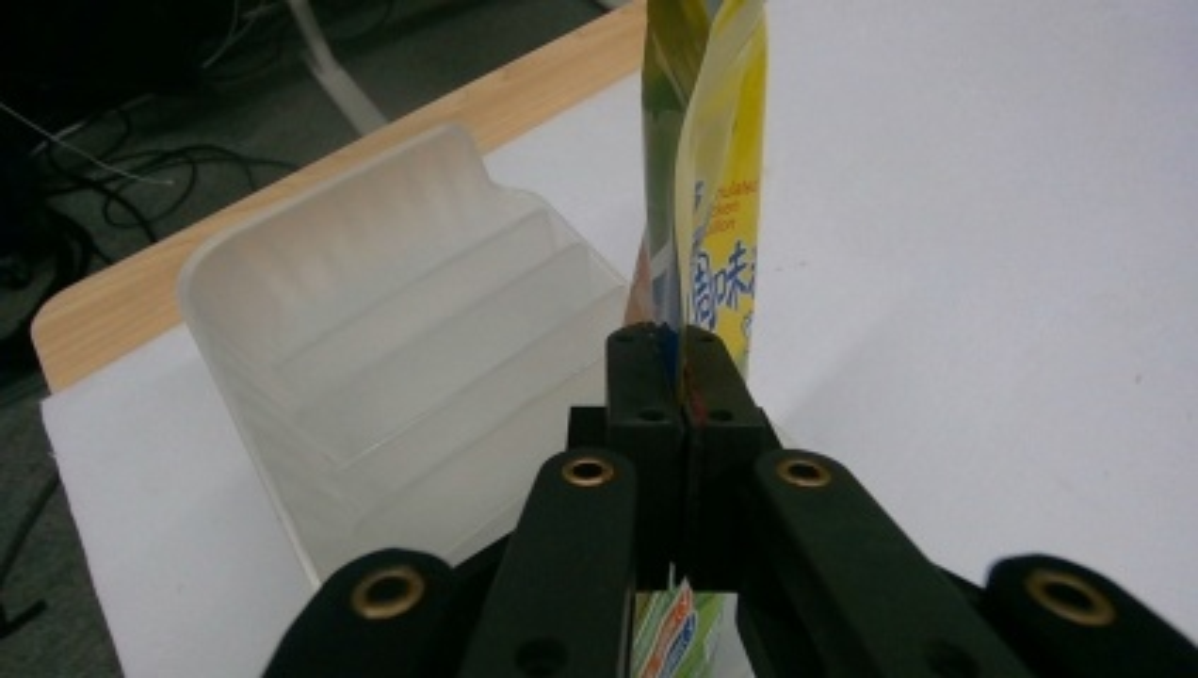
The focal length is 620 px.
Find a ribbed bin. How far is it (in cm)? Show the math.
Location: (382, 326)
Edge pixels: (248, 444), (605, 262)
Size in pixels = sqrt((605 - 248)**2 + (444 - 262)**2) = 401 px
True size ~ 15.1 cm
Depth = focal length * true size / size in pixels = 620 * 15.1 / 401 = 23.3 cm
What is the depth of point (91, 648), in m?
0.822
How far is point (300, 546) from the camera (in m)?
0.158
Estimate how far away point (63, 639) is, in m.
0.830
